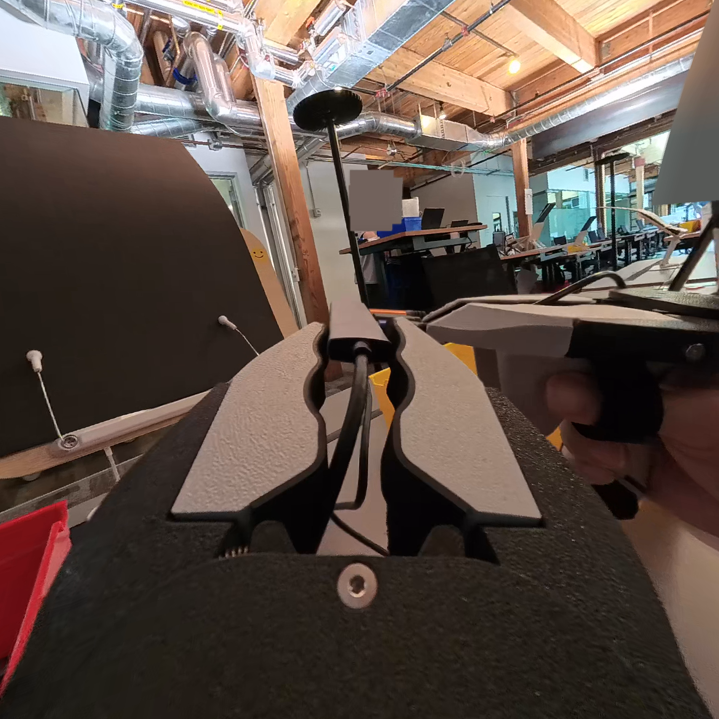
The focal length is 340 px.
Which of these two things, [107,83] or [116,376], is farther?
[107,83]

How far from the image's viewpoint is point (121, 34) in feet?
6.563

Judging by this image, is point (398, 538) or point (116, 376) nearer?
point (398, 538)

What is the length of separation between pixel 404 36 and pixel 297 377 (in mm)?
3347

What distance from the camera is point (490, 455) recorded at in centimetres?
7.5

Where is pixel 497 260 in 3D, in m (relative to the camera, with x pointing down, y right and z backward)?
(-0.484, 0.667, -1.627)

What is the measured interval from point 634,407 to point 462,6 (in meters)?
4.930

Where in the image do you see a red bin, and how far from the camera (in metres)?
(1, 578), 0.256 metres

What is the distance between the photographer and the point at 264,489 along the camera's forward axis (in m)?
0.067

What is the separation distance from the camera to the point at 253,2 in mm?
2454

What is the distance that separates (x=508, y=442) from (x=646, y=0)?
21.270 feet

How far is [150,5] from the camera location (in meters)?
2.045

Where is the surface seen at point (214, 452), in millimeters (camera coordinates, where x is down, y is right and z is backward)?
(20, -32, -74)

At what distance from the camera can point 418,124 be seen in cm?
439.4

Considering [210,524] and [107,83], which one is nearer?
[210,524]

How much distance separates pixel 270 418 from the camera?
8.3 cm

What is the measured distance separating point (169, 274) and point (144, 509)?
1.351ft

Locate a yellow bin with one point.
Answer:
[460,355]

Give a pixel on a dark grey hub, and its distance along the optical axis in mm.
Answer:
(348, 318), 134 mm

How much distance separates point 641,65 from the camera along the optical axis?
4129mm
